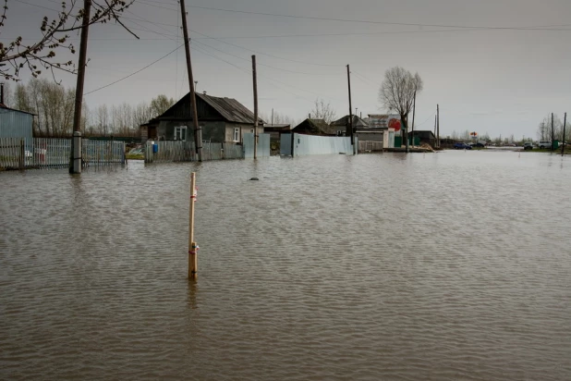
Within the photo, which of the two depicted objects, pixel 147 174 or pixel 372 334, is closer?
pixel 372 334

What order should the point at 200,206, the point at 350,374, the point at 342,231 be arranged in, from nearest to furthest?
1. the point at 350,374
2. the point at 342,231
3. the point at 200,206

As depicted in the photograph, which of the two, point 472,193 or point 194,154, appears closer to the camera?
point 472,193

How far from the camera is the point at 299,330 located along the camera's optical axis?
578 centimetres

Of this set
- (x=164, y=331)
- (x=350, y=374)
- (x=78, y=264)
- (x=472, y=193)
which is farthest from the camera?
(x=472, y=193)

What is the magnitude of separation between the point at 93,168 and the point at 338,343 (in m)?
27.1

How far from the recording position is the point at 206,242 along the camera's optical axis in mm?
10312

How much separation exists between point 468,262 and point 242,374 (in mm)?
5313

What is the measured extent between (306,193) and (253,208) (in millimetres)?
4286

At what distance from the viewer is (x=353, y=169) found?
34906 millimetres

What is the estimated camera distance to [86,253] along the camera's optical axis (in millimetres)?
9258

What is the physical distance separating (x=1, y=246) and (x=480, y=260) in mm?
7269

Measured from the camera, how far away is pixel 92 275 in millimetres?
7887

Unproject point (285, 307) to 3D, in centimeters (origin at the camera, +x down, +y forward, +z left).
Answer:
(122, 657, 0)

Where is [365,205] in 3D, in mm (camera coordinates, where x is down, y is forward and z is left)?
(391, 16156, -2048)

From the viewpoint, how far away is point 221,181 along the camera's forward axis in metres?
23.4

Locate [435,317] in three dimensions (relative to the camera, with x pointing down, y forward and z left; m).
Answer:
(1.26, 6.23, -1.48)

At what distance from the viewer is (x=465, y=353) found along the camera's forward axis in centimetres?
518

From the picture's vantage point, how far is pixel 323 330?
576 centimetres

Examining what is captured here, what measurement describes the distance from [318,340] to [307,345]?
0.50 feet

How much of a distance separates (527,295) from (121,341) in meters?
4.54

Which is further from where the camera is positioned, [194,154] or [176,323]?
[194,154]

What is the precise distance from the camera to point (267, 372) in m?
4.75
